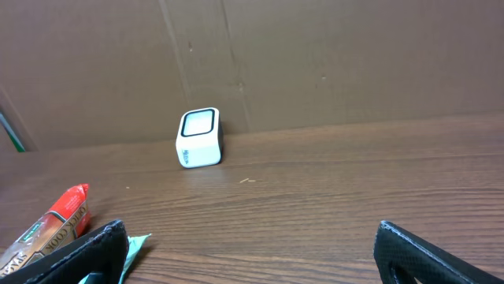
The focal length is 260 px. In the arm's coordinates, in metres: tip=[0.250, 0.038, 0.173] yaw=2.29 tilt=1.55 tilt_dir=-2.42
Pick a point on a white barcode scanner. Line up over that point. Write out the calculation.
White barcode scanner: at (200, 141)
Where the gripper would land: below the image
Gap right in the image: about -0.125 m
Gap up in the image: about 0.396 m
Image right, in the arm's axes = (cos(yaw), sin(yaw)) = (cos(2.29), sin(2.29)) = (-0.659, 0.752)
Image up, in the arm's axes = (-sin(yaw), cos(yaw)) = (-0.752, -0.659)
Move = gap right * image right + gap up * image up = -0.125 * (-0.659, 0.752) + 0.396 * (-0.752, -0.659) = (-0.215, -0.355) m
New position = tip + move = (0.250, 0.038) + (-0.215, -0.355) = (0.035, -0.317) m
Distance to move = sqrt((-0.215)^2 + (-0.355)^2) = 0.415 m
Lined up already (within 0.02 m)? 0.415 >= 0.02, so no
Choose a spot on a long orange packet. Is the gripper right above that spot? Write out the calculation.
Long orange packet: at (58, 228)
Where the gripper would land: below the image
Gap right in the image: about -0.298 m
Gap up in the image: about 0.194 m
Image right, in the arm's axes = (cos(yaw), sin(yaw)) = (cos(2.29), sin(2.29)) = (-0.659, 0.752)
Image up, in the arm's axes = (-sin(yaw), cos(yaw)) = (-0.752, -0.659)
Move = gap right * image right + gap up * image up = -0.298 * (-0.659, 0.752) + 0.194 * (-0.752, -0.659) = (0.050, -0.352) m
New position = tip + move = (0.250, 0.038) + (0.050, -0.352) = (0.300, -0.314) m
Distance to move = sqrt(0.050^2 + (-0.352)^2) = 0.356 m
Lined up (within 0.02 m)? 0.356 >= 0.02, so no
